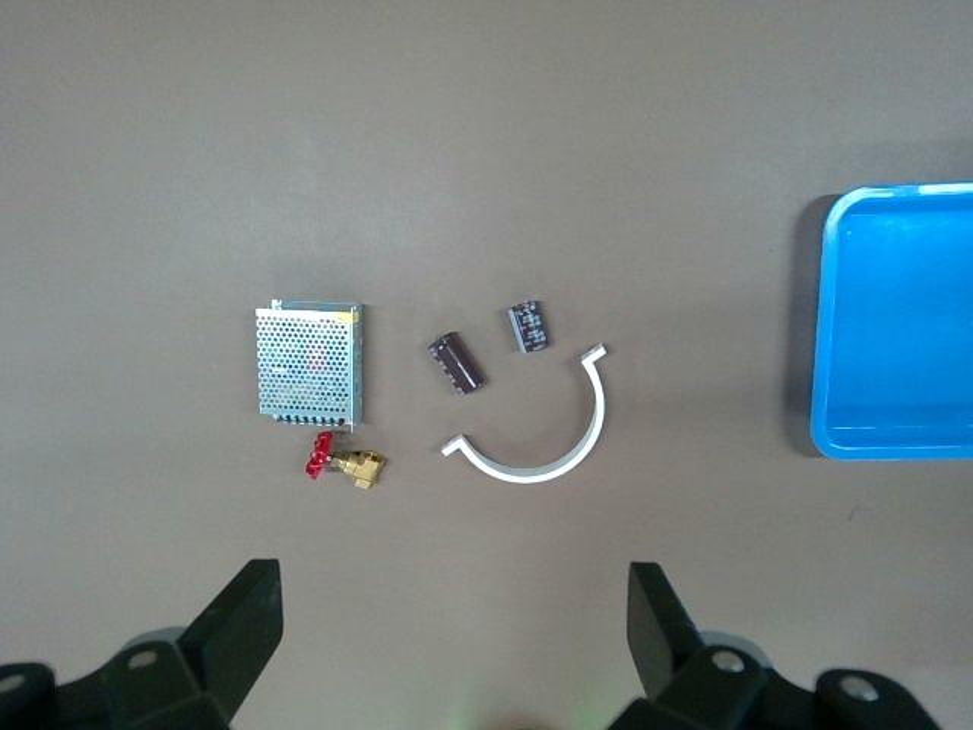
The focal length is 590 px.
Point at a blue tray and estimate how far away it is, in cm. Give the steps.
Pixel: (893, 358)
Edge pixels: (891, 187), (891, 458)
Size in the image = 458 − 187 = 271 px
True size ≈ 26.2 cm
Distance from the camera = focal length × true size ÷ size in the image = 590 × 26.2 ÷ 271 = 57.0 cm
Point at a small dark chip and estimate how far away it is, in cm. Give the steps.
Pixel: (447, 349)
Edge pixels: (441, 338), (472, 390)
Size in the image = √((472 − 441)² + (390 − 338)²) = 61 px
True size ≈ 6.2 cm
Distance from the camera = focal length × true size ÷ size in the image = 590 × 6.2 ÷ 61 = 60.0 cm
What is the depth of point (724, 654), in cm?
10.5
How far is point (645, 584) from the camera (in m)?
0.136
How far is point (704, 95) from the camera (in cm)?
55.8
